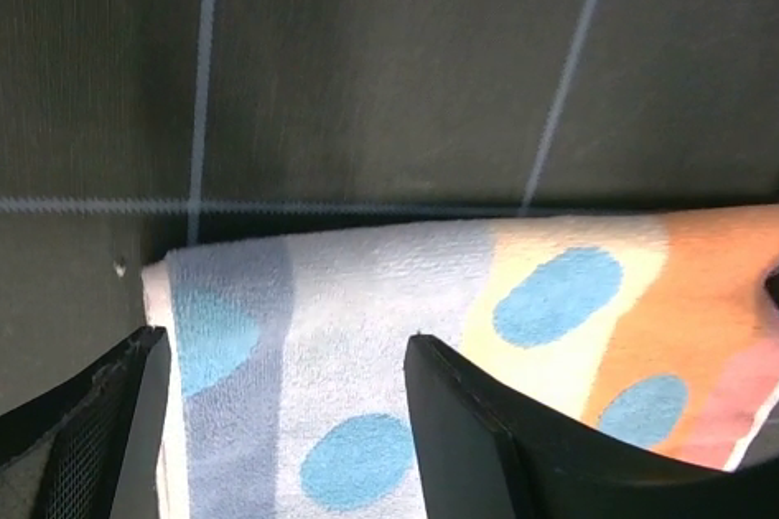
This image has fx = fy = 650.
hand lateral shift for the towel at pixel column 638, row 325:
12.5 cm to the right
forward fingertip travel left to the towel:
4.9 cm
